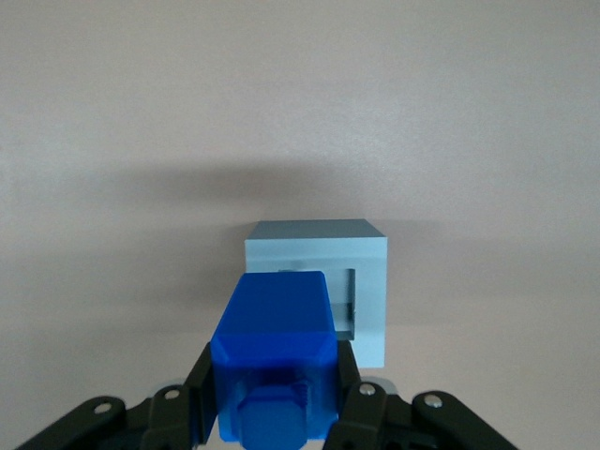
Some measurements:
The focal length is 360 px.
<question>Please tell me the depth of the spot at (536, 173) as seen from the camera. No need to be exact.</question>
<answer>About 31 cm.</answer>
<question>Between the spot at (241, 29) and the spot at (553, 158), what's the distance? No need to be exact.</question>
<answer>About 28 cm.</answer>
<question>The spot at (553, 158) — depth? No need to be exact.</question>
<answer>About 30 cm.</answer>
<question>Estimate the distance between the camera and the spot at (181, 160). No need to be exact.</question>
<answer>About 30 cm.</answer>
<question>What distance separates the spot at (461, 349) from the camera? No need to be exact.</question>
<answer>About 33 cm.</answer>
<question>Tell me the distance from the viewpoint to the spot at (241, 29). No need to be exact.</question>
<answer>About 28 cm.</answer>
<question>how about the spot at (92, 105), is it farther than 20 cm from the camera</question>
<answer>Yes.</answer>
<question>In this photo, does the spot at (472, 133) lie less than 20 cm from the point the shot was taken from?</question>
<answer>No.</answer>
